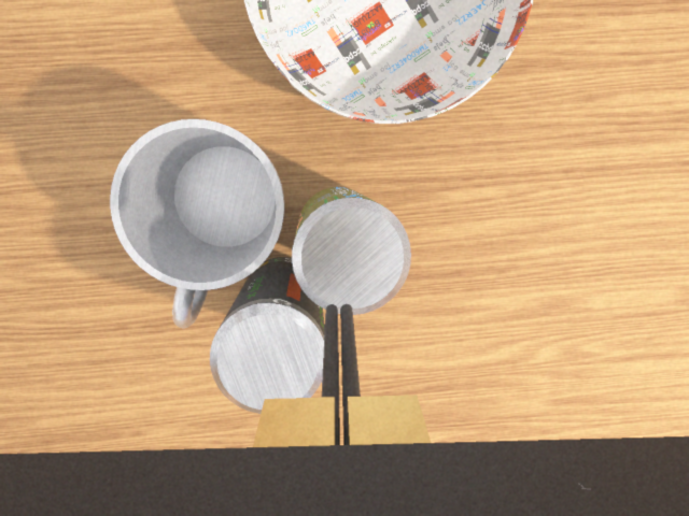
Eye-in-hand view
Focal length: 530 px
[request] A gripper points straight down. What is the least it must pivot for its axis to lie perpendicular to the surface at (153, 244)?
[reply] 87 degrees
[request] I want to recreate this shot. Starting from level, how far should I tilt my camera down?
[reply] 80 degrees
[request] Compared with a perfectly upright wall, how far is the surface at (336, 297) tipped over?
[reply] 90 degrees
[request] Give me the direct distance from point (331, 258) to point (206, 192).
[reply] 5.9 inches
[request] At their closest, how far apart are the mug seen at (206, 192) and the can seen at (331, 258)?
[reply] 0.3 inches
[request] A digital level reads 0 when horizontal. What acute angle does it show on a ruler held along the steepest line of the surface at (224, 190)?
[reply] 0 degrees
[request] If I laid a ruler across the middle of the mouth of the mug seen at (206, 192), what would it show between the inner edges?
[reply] 3.0 inches
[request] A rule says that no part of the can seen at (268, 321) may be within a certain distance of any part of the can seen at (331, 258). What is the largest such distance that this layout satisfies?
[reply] 0.3 inches
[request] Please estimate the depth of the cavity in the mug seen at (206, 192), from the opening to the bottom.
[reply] 3.4 inches
